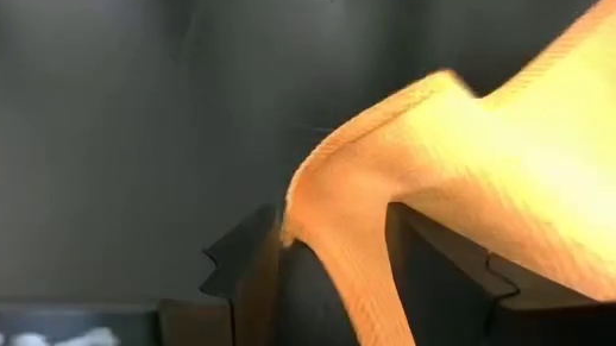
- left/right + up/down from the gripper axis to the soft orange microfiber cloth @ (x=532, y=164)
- 2.5 inches to the right, 0.4 inches up.
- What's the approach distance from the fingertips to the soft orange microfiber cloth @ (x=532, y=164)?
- 0.6 inches.
